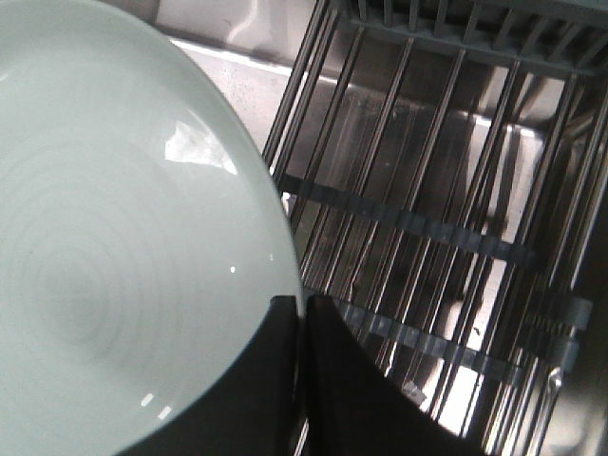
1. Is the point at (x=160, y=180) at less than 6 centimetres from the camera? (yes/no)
no
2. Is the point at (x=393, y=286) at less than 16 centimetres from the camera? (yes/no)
no
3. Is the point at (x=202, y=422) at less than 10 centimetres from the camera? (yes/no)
yes
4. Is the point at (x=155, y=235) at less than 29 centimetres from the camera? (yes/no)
yes
